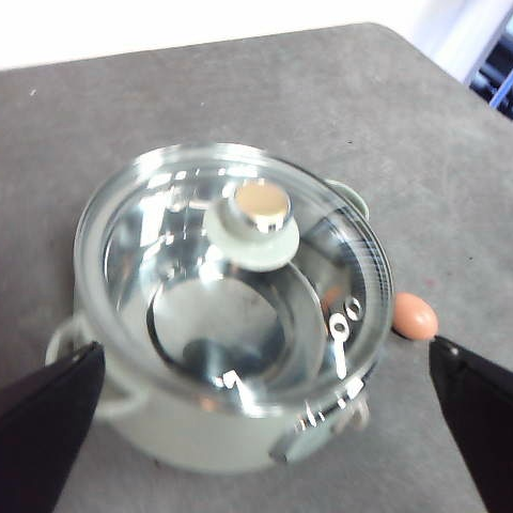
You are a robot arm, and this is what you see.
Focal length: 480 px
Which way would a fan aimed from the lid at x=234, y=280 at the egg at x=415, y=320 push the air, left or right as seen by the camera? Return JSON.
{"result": "right"}

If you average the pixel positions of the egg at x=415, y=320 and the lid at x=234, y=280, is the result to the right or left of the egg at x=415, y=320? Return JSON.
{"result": "left"}

